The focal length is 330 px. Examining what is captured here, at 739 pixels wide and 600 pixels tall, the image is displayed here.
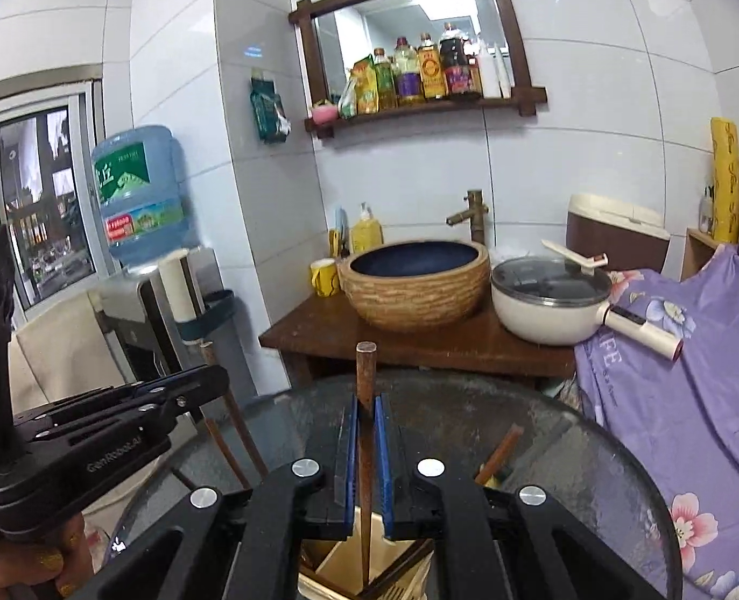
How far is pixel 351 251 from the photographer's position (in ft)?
3.663

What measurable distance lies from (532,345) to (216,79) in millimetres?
1026

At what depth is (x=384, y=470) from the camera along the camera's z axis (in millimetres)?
76

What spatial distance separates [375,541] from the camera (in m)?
0.219

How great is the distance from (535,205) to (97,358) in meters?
1.484

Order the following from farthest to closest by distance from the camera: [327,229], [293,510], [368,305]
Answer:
1. [327,229]
2. [368,305]
3. [293,510]

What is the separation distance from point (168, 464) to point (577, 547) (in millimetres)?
607

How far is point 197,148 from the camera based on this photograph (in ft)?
2.589

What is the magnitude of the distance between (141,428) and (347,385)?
1.796 ft

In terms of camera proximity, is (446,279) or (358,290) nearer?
(446,279)

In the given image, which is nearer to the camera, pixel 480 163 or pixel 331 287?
pixel 480 163

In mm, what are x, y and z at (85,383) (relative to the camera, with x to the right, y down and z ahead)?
(-925, 258, 757)

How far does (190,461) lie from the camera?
45.3 centimetres

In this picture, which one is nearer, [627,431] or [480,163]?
[627,431]

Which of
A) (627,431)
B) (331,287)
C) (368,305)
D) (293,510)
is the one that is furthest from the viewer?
(331,287)

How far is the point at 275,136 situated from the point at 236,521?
0.970 m

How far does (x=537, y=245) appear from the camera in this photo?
93.8 cm

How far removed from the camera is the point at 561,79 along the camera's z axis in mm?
693

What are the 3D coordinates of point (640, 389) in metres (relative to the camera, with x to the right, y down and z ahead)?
(0.522, 0.162, 0.458)

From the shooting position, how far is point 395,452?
0.083m

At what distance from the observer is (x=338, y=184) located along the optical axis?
1.120 metres

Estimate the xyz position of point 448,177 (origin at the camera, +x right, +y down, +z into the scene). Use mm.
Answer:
(247, -386, 967)

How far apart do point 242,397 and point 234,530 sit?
1101mm
